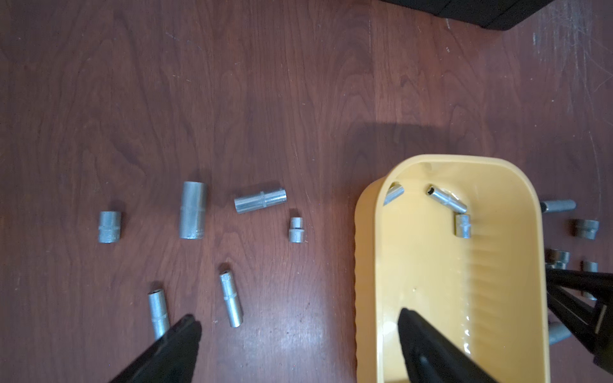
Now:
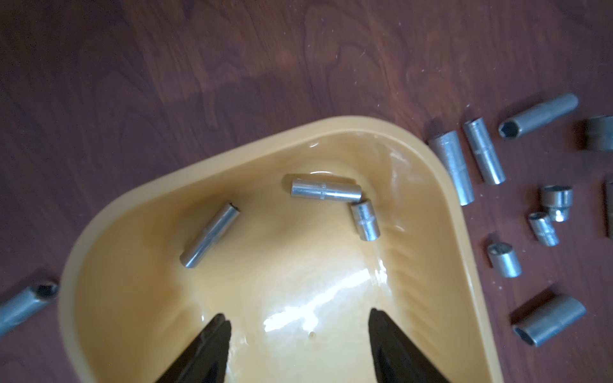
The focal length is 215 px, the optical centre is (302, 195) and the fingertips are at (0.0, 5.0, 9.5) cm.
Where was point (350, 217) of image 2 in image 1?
[453, 221]
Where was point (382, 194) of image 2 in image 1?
[478, 214]
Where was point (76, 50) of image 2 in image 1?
[345, 78]
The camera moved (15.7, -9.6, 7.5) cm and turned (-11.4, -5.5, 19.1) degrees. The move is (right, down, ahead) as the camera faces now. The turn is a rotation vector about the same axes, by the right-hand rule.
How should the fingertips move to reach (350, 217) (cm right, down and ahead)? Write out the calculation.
Match in image 1: (453, 221)
Lens distortion: small
Without the rotation = (453, 221) rotated by (11.4, 5.5, -19.1) degrees = (482, 120)
Shift in x = 482 - 350 = 132 px
Pixels from centre = 482 - 302 = 180 px
Depth = (focal length × move right - pixels from centre × move ahead) / shift = (215 × 15.7 - 180 × 7.5) / 132 = (3375.5 - 1350) / 132 = 2025.5 / 132 = 15.3 cm
Right of the camera ≈ 3.5 cm
Down from the camera ≈ 1.4 cm
From the fingertips = (right, down, depth) - fingertips = (3.5, 1.4, 15.3) - (0.0, 5.0, 9.5) = (3.5, -3.6, 5.8) cm
Would the fingertips close on that exact spot? no
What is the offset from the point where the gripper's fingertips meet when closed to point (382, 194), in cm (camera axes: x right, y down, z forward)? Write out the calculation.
Match in image 1: (478, 214)
Lens distortion: small
Without the rotation = (478, 214) rotated by (11.4, 5.5, -19.1) degrees = (510, 102)
Shift in x = 510 - 382 = 128 px
Pixels from centre = 510 - 302 = 208 px
Depth = (focal length × move right - pixels from centre × move ahead) / shift = (215 × 15.7 - 208 × 7.5) / 128 = (3375.5 - 1560) / 128 = 1815.5 / 128 = 14.2 cm
Right of the camera = (x - centre x) × depth / focal length = (382 - 302) × 14.2 / 215 = 5.3 cm
Down from the camera = (y - centre y) × depth / focal length = (194 - 195) × 14.2 / 215 = -0.1 cm
From the fingertips = (right, down, depth) - fingertips = (5.3, -0.1, 14.2) - (0.0, 5.0, 9.5) = (5.3, -5.1, 4.7) cm
Would the fingertips close on that exact spot? no
